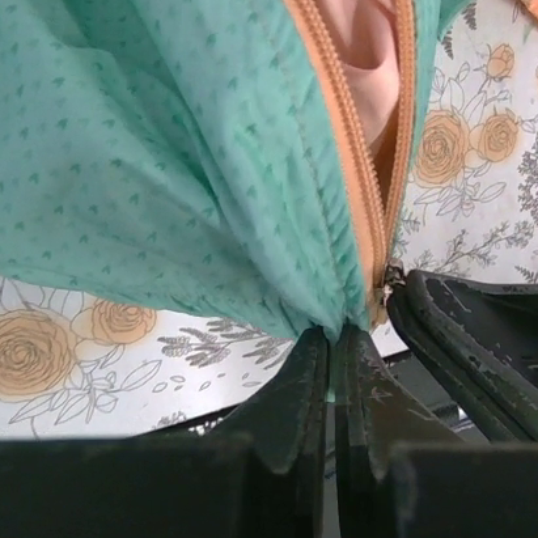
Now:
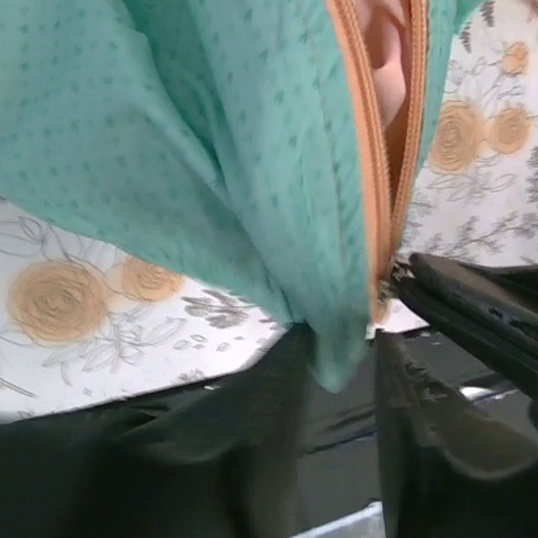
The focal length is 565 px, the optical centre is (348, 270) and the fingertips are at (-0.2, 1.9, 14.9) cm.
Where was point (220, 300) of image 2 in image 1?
[200, 337]
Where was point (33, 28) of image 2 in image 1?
out of view
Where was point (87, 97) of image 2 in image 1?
[39, 143]
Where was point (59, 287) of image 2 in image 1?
[22, 338]
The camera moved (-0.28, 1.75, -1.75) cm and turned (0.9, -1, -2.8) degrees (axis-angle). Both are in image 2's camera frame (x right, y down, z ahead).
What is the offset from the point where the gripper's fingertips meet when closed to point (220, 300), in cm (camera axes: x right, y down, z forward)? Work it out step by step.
In image 1: (200, 337)
Lens distortion: small
Without the rotation = (200, 337) rotated by (-0.9, 1, 2.8) degrees = (207, 339)
Disparity in y = 339 − 300 = 39 px
Pixels from centre = 339 − 270 = 69 px
Depth = (focal length × move down − pixels from centre × move ahead) ÷ disparity = (565 × 1.75 − 69 × (-1.75)) ÷ 39 = (988.75 − (-120.75)) ÷ 39 = 1109.5 ÷ 39 = 28.4 cm
Right of the camera = (x − centre x) × depth ÷ focal length = (220 − 348) × 28.4 ÷ 565 = -6.4 cm
Down from the camera = (y − centre y) × depth ÷ focal length = (300 − 270) × 28.4 ÷ 565 = 1.5 cm
Offset = (right, down, depth) − fingertips = (-6.4, 1.5, 28.4) − (-0.2, 1.9, 14.9) = (-6.2, -0.4, 13.5) cm
Is that point where the fingertips would close? no
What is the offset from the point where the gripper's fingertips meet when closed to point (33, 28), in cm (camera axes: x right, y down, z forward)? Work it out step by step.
In image 1: out of view, so can't triangulate
Depth ≈ 16.3 cm
Right of the camera ≈ -9.2 cm
Down from the camera ≈ -7.1 cm
Offset = (right, down, depth) − fingertips = (-9.2, -7.1, 16.3) − (-0.2, 1.9, 14.9) = (-9.0, -9.0, 1.4) cm
Is that point where the fingertips would close? no
